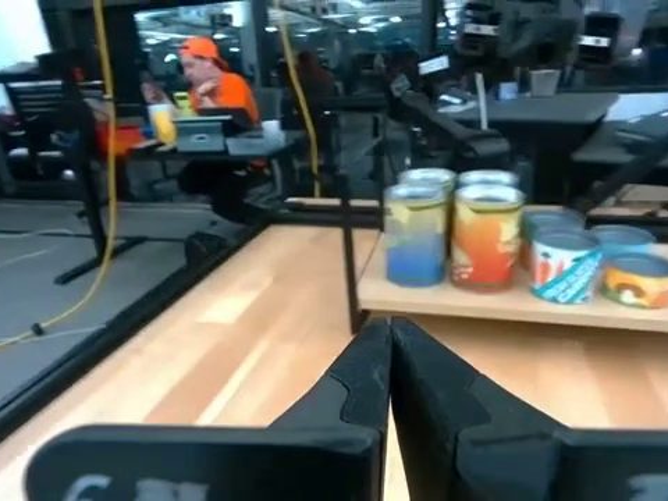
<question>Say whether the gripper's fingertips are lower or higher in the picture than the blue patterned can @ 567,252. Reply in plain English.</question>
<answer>In the picture, the gripper's fingertips appear lower than the blue patterned can @ 567,252.</answer>
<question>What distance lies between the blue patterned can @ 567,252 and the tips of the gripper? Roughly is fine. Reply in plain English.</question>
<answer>The blue patterned can @ 567,252 lies roughly 37 cm from the fingertips.</answer>
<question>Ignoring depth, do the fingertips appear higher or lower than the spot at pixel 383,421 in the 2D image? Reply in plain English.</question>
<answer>In the 2D image, the fingertips appear higher than the spot at pixel 383,421.</answer>
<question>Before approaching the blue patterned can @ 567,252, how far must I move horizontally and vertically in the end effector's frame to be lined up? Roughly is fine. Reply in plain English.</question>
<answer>To line the gripper up with the blue patterned can @ 567,252 in its own frame, it should move 20 cm to the right and 9 cm down.</answer>
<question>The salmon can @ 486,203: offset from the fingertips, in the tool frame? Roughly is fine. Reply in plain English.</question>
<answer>The TCP reaches the salmon can @ 486,203 after a tool-frame translation of 13 cm to the right, 5 cm down and 33 cm forward.</answer>
